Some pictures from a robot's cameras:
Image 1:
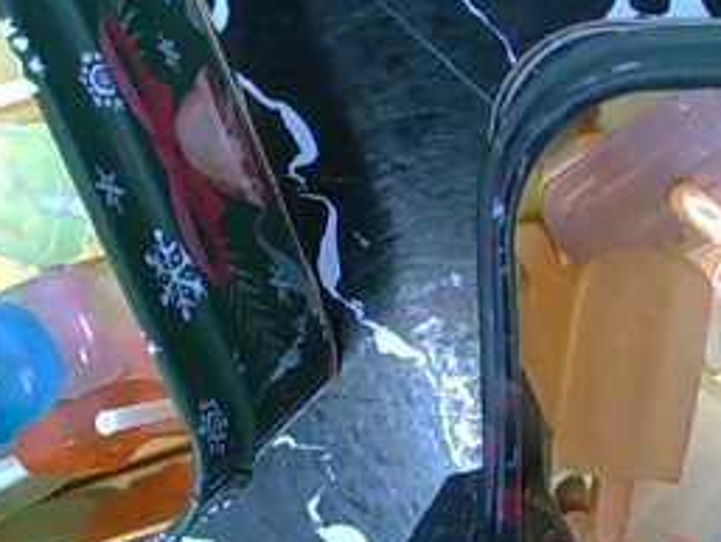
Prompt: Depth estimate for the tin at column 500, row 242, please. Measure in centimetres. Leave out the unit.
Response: 14.1

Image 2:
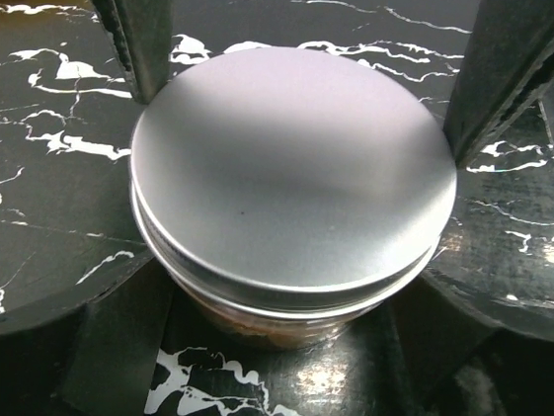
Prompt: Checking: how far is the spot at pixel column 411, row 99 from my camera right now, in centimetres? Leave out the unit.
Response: 10.8

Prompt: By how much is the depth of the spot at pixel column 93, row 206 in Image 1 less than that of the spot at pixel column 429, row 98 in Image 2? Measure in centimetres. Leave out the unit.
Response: 7.7

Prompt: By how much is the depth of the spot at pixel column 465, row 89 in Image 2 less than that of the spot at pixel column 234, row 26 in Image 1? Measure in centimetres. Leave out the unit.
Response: 7.8

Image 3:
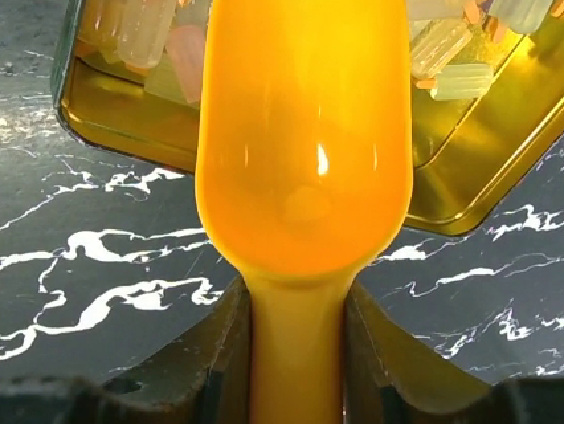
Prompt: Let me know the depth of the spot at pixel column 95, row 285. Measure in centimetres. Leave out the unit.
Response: 25.7

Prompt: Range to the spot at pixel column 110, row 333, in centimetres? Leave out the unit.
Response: 11.0

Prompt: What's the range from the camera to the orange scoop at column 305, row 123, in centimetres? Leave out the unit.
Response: 11.6

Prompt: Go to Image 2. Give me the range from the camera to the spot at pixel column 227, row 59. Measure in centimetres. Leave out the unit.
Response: 11.3

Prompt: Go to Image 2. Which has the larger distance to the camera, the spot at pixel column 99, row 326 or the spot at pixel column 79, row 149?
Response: spot at pixel column 79, row 149

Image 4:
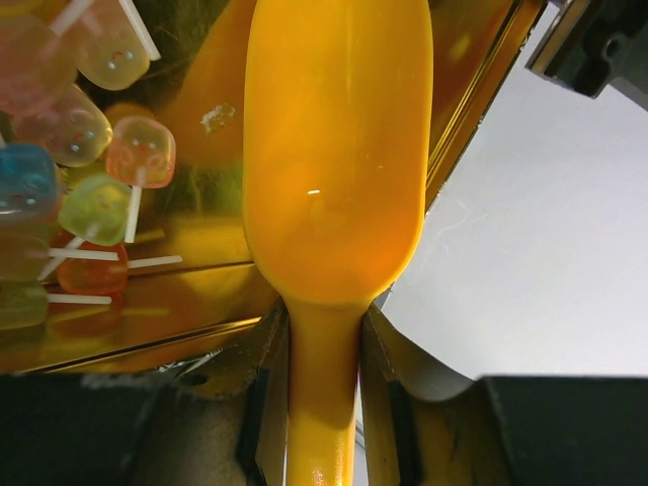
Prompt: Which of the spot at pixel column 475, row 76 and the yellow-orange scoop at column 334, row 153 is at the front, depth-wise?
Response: yellow-orange scoop at column 334, row 153

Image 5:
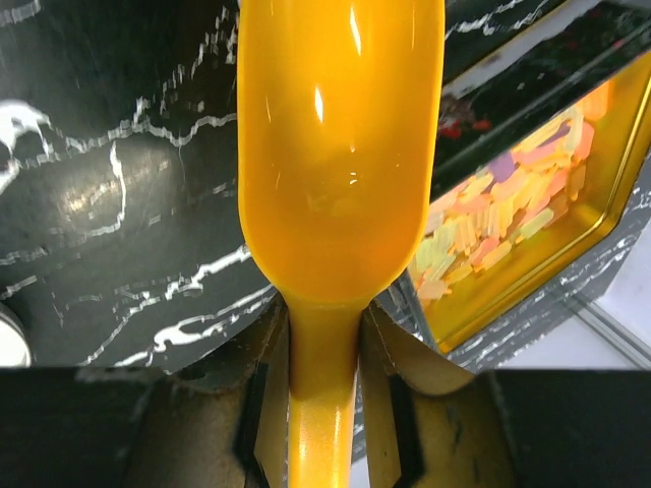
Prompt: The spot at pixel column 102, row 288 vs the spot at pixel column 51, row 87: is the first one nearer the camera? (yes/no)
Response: No

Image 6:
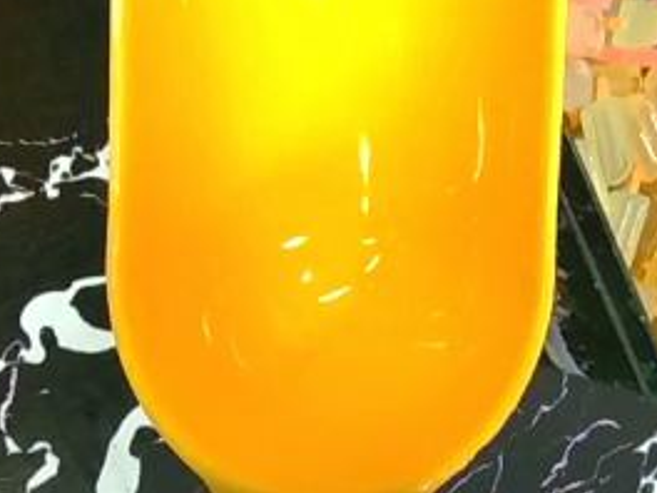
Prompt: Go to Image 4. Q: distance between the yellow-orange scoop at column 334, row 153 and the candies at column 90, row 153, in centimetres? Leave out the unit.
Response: 7.2

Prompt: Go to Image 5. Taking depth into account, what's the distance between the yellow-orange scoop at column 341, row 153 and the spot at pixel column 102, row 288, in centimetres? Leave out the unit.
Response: 13.6

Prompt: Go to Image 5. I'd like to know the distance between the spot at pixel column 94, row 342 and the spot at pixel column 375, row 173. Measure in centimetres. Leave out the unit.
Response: 17.1

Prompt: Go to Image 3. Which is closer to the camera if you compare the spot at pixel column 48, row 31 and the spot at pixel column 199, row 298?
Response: spot at pixel column 48, row 31

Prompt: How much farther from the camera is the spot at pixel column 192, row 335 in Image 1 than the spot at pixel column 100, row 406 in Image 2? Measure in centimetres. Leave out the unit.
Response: 5.8

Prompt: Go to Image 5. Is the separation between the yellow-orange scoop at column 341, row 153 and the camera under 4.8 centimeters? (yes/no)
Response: No

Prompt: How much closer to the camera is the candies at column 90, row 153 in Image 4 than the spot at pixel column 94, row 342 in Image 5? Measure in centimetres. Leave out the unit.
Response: 8.3

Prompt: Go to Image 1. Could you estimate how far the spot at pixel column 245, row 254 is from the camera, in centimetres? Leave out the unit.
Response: 16.0

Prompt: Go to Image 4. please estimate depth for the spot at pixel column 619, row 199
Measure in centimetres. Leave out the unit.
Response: 41.3

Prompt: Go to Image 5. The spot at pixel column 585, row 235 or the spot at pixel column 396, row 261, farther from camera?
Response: spot at pixel column 585, row 235

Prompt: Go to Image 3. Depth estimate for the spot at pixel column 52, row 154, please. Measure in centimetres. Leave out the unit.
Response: 20.9

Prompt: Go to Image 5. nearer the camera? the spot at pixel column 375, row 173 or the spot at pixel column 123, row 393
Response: spot at pixel column 123, row 393

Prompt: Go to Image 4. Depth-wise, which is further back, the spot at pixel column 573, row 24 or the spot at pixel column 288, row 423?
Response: spot at pixel column 288, row 423

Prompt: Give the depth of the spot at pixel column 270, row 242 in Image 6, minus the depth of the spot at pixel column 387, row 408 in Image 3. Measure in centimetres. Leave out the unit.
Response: 5.4

